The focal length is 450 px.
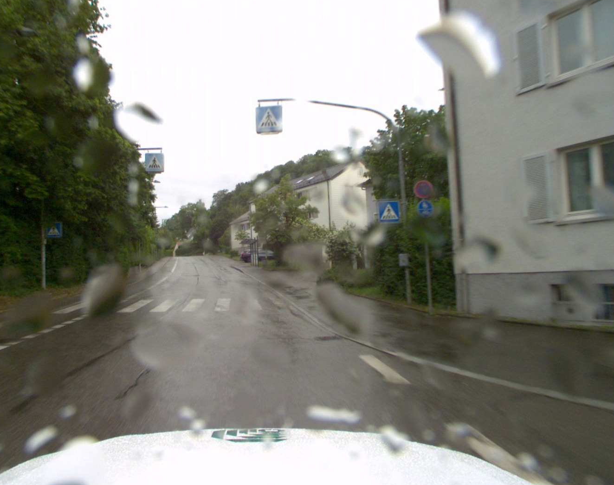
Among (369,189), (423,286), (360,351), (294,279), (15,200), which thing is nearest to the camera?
(360,351)

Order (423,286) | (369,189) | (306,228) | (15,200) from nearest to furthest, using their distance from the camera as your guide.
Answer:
(423,286)
(15,200)
(306,228)
(369,189)

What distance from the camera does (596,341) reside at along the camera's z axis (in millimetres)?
7981

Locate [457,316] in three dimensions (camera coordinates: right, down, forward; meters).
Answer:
(3.33, 1.69, 10.82)

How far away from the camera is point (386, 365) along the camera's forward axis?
6644mm

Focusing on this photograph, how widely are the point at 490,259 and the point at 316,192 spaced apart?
48.5 meters

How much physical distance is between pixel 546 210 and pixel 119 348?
8.78 metres

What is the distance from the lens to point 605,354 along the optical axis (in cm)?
715

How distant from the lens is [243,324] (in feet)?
34.0

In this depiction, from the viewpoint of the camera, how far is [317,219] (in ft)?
192

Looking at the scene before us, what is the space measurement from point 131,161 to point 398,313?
11.5m

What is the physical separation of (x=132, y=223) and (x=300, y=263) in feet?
58.3

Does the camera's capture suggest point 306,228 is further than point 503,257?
Yes

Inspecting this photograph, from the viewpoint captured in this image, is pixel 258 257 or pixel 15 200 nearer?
pixel 15 200

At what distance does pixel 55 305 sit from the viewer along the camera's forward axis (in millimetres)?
14139

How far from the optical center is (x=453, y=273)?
11.8 m

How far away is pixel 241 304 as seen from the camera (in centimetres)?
1501

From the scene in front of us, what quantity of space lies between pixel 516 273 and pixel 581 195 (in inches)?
75.7

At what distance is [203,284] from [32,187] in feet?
34.2

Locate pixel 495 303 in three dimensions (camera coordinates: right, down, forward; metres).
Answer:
(4.10, 1.37, 10.74)

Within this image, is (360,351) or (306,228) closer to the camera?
(360,351)

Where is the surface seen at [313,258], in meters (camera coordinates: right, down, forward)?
(0.31, 1.50, 43.18)

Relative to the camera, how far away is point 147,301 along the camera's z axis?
51.4ft
